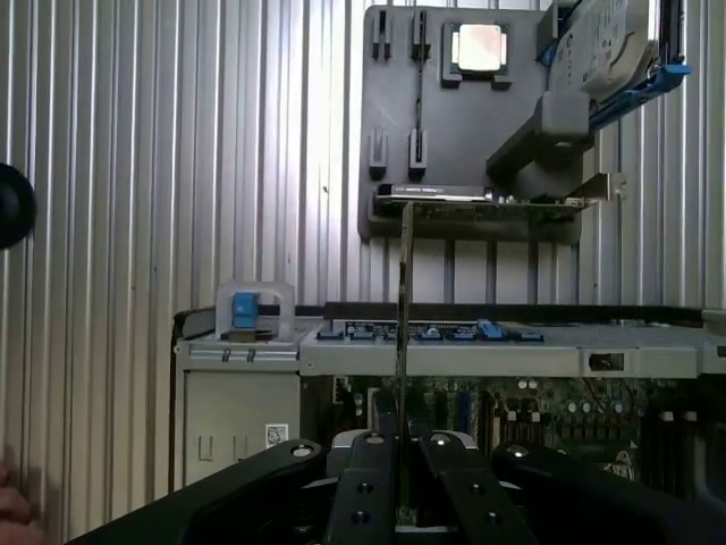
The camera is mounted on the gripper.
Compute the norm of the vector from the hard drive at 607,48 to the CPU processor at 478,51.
11.8 cm
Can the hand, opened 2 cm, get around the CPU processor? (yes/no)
No
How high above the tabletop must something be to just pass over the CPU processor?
2.4 cm
